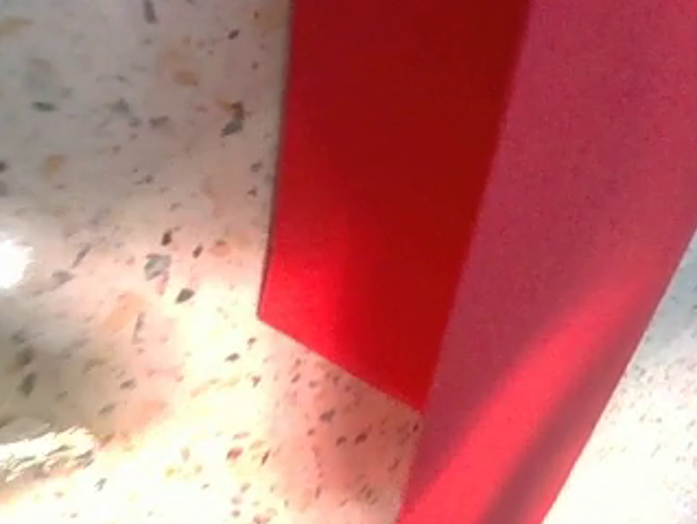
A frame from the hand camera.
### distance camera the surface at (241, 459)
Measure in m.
0.121 metres

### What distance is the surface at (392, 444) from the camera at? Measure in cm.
14.6 centimetres

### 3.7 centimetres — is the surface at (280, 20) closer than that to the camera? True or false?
false

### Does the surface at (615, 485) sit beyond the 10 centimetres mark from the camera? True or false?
true

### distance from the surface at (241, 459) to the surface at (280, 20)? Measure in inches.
2.5 inches

